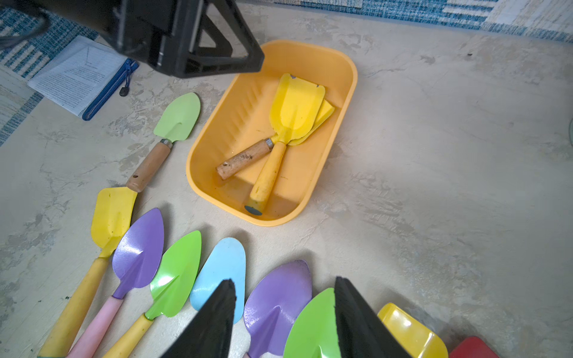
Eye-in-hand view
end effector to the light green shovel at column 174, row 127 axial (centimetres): 30.5
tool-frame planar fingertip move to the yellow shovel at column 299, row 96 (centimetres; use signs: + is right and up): +2.3, +5.3
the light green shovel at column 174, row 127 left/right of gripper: left
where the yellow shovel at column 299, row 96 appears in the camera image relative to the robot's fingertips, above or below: above
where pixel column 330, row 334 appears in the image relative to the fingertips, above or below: below
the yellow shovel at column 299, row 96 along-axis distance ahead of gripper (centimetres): 27.0
